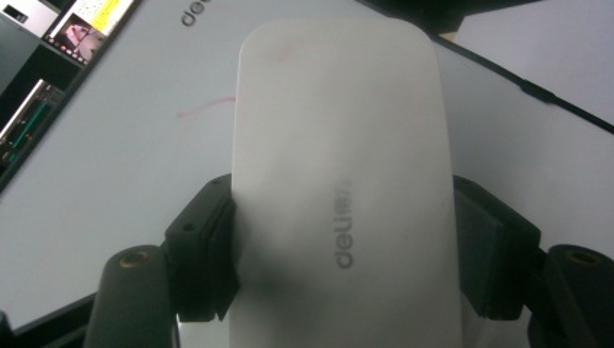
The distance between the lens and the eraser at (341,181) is 3.4 in.
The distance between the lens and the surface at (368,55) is 3.7 in.
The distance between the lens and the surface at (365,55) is 3.7 in.
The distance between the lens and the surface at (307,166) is 3.4 in.
